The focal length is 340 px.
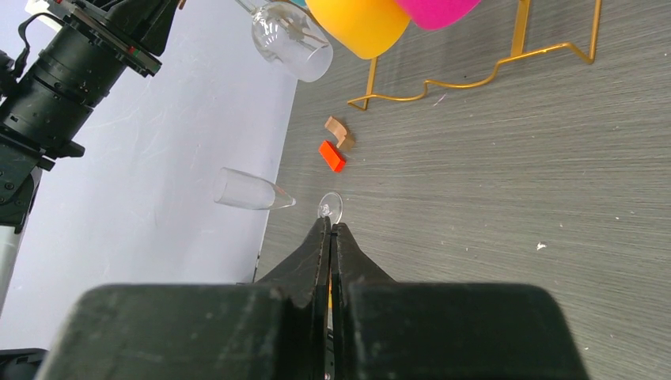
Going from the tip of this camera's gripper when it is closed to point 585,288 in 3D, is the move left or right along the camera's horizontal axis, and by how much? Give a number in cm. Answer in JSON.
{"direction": "right", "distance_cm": 23.2}

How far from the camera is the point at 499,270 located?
0.38 meters

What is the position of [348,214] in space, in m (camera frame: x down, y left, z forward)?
(0.041, -0.019, 0.587)

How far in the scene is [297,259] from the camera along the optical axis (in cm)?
9.9

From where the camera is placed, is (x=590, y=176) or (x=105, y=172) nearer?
(x=590, y=176)

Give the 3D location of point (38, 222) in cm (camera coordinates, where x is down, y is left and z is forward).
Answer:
(5.5, 53.8, 60.9)

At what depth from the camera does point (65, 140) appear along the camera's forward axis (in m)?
0.33

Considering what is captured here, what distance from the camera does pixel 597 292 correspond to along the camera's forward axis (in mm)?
305

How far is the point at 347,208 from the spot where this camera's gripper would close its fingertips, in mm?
444

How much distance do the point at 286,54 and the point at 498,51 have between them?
0.27m

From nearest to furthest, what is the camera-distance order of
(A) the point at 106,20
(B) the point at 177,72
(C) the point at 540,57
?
(A) the point at 106,20, (C) the point at 540,57, (B) the point at 177,72

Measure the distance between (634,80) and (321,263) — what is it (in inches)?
14.99

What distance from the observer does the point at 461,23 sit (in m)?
0.49

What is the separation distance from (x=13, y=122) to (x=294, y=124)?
0.55m

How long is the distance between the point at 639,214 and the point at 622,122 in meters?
0.09

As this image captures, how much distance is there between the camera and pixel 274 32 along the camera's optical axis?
0.37 metres

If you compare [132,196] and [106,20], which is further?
[132,196]

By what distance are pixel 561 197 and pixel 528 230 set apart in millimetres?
47

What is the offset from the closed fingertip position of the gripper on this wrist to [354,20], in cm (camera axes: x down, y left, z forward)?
(-17.1, -1.8, 15.7)

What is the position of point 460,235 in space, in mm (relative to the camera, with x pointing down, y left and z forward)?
(54, -151, 420)

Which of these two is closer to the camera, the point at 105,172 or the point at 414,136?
the point at 414,136

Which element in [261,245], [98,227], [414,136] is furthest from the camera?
[261,245]

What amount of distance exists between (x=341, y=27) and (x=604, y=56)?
26.7 centimetres

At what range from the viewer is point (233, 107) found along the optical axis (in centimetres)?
82.5

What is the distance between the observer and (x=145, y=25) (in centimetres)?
31.0

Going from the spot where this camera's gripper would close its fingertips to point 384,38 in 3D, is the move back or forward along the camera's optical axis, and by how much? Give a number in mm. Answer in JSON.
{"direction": "forward", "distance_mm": 175}

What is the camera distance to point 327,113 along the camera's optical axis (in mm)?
706
